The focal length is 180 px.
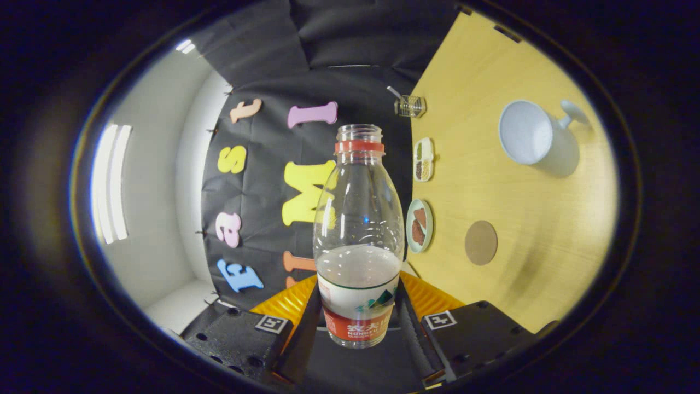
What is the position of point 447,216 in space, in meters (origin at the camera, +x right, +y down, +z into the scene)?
(0.249, 0.040, 0.440)

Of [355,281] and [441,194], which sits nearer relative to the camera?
[355,281]

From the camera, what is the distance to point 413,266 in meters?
0.658

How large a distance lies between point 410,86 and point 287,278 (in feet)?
4.684

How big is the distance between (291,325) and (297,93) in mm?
1224

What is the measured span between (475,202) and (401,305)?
0.321m

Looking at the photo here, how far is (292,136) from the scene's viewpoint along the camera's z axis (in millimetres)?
871

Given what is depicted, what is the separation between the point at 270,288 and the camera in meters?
0.879

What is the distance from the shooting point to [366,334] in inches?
4.14

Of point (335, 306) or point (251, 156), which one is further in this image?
point (251, 156)

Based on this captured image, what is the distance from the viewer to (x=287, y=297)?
0.323ft

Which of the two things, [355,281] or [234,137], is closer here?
[355,281]

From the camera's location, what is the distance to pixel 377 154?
0.104 meters

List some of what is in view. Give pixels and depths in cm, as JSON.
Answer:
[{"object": "coaster", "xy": [482, 242], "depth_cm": 27.4}, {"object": "uncapped bottle", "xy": [359, 240], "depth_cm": 9.8}]

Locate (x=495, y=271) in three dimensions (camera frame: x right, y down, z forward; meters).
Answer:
(0.244, 0.135, 0.218)

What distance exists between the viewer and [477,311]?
6.1cm

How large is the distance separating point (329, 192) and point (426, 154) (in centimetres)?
54.1

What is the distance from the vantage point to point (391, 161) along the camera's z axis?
783 mm
